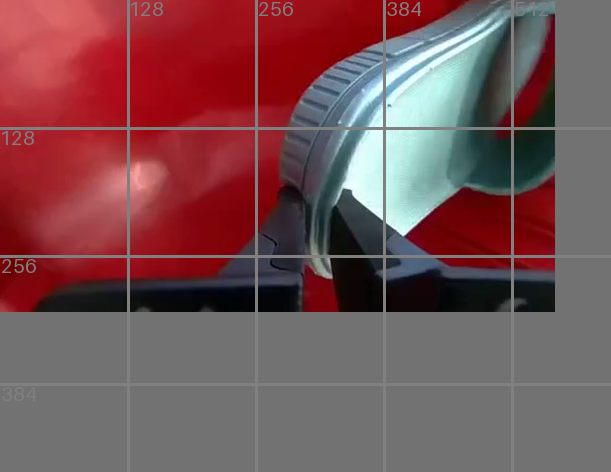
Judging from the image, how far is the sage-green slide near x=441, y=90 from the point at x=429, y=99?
0.007 meters.
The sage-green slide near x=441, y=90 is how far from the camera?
0.154 meters.
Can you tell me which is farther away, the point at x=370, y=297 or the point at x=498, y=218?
The point at x=498, y=218.
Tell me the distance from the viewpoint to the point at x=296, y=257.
0.066 meters.
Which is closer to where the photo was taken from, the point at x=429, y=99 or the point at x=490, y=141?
The point at x=429, y=99.
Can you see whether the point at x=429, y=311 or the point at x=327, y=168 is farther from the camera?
The point at x=327, y=168.
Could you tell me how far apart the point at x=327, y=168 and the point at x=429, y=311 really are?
0.059 meters.
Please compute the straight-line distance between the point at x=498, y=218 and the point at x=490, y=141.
0.043 meters.
